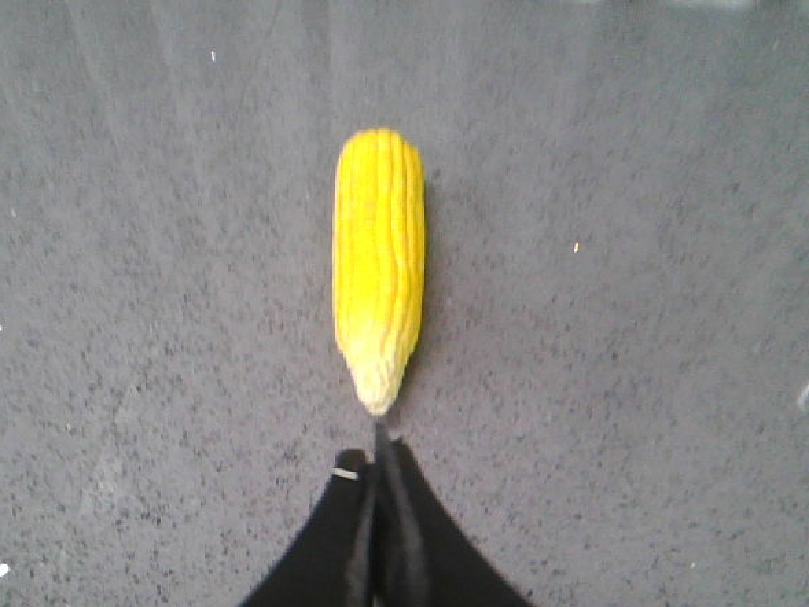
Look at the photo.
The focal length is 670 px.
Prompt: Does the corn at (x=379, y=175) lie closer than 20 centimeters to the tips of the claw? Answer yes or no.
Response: No.

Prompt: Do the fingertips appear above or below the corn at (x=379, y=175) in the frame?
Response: Below.

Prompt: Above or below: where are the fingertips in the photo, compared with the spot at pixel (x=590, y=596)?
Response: Above.

